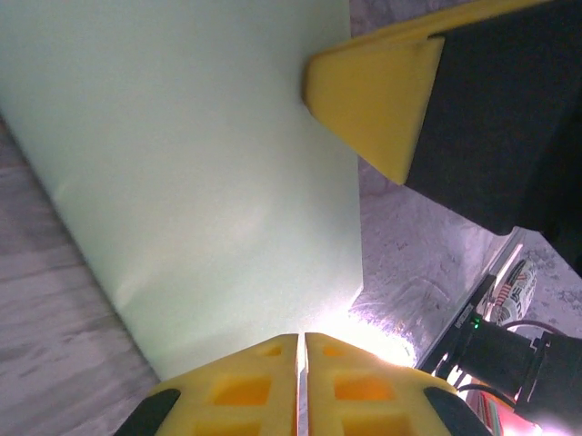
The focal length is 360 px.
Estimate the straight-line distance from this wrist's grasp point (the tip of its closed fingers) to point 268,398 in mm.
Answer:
32

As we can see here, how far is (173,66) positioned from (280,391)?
0.225 ft

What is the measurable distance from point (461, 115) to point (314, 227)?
0.217ft

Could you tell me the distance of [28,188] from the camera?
0.063 meters

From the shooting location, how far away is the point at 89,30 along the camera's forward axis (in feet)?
0.206

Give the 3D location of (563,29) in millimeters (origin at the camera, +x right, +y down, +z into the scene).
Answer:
(52, -37, 68)

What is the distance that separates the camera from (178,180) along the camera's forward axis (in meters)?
0.085

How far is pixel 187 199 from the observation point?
0.088m

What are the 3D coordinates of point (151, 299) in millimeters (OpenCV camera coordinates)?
(-36, 20, 89)

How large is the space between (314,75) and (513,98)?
0.167ft

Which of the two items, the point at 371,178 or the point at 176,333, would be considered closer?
the point at 176,333

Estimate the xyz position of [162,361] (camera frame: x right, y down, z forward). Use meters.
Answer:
(-0.037, 0.039, 0.097)

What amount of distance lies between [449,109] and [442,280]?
239mm

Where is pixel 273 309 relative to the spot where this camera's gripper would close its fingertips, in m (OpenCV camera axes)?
(-0.009, -0.002, 0.036)

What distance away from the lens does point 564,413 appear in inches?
11.88

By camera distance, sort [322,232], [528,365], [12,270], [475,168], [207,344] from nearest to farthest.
[12,270]
[475,168]
[207,344]
[322,232]
[528,365]

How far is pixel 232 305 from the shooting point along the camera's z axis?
0.112 m

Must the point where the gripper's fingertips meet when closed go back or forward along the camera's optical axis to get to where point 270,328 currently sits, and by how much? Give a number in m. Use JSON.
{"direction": "forward", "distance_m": 0.038}

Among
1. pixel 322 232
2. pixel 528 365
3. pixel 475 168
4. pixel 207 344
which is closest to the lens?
pixel 475 168

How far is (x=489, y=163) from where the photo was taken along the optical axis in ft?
0.278

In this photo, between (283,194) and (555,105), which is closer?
(555,105)

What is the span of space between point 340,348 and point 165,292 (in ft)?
0.152

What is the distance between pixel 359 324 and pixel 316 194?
95 millimetres

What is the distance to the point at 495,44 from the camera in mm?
72

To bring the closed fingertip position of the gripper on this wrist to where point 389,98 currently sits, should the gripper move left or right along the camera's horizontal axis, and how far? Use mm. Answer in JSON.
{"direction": "right", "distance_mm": 21}

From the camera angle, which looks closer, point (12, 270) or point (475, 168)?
point (12, 270)

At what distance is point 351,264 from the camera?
16.4 centimetres
